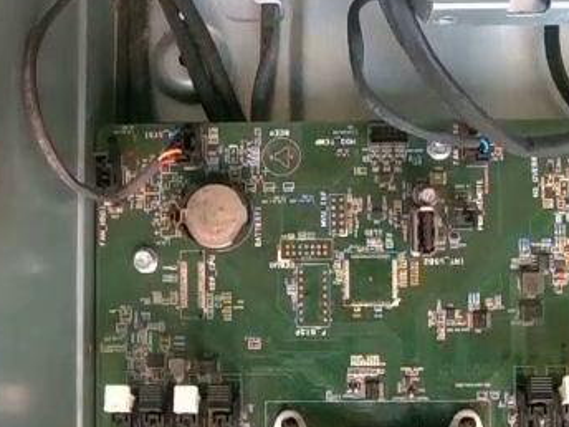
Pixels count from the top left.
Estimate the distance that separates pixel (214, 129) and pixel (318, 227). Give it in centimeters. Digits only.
4.6
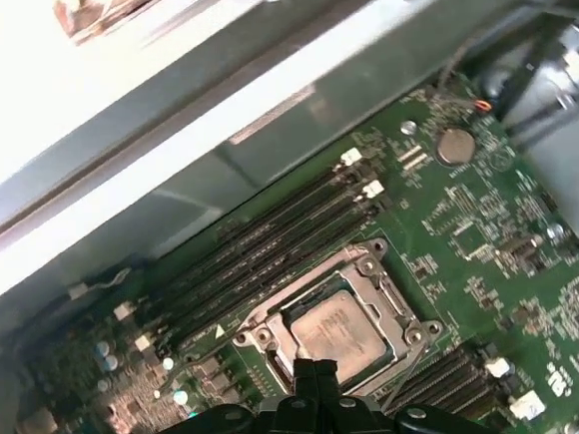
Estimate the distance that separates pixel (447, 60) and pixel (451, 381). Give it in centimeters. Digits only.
17.5
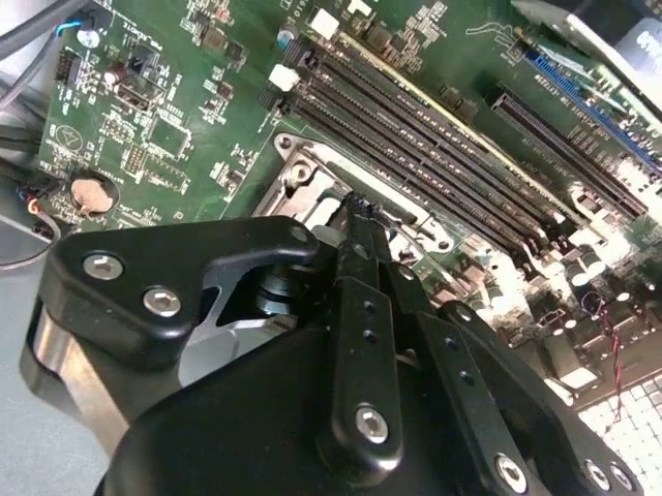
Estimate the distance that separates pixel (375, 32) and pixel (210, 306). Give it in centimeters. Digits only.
11.9
